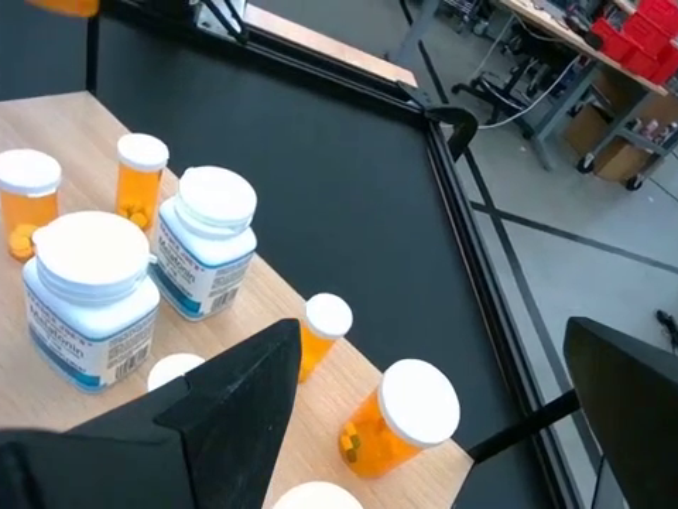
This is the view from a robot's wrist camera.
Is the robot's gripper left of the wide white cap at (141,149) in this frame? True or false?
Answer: False
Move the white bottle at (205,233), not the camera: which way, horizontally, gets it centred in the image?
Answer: Right
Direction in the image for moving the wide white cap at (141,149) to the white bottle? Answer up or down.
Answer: Down
